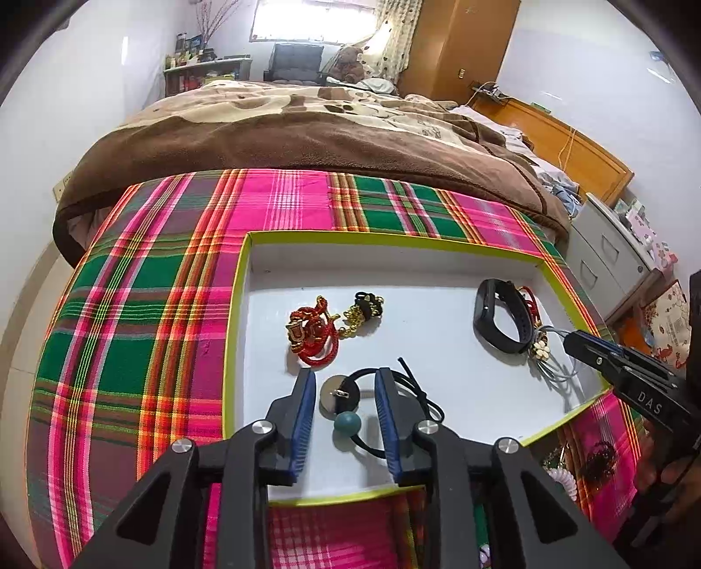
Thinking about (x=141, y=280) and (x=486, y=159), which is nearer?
(x=141, y=280)

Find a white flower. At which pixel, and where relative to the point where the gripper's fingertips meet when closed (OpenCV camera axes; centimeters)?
(540,348), offset (14.8, -0.2, 3.6)

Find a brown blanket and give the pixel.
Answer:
(307, 136)

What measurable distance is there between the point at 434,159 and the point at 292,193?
549 millimetres

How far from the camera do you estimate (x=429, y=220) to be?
27.1cm

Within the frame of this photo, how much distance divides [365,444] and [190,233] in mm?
209

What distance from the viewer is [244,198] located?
24.0 centimetres

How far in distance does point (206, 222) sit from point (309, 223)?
95mm

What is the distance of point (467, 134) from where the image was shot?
3.226ft

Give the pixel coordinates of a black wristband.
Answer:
(500,320)

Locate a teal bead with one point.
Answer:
[347,423]

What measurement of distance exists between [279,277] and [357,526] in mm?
158

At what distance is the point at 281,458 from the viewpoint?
7.0 cm

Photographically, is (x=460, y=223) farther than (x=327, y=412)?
Yes

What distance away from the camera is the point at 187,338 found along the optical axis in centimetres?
14.2

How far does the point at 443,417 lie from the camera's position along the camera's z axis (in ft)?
0.446

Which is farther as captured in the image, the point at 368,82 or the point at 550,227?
the point at 368,82

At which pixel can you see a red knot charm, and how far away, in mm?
(313, 337), 149 mm

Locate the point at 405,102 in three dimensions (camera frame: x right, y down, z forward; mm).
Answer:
(282, -1000, 1019)

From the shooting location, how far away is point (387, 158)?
1.887 ft

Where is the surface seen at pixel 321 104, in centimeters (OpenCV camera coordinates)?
(-9.1, -71.8, 75.7)

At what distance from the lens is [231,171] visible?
0.270m
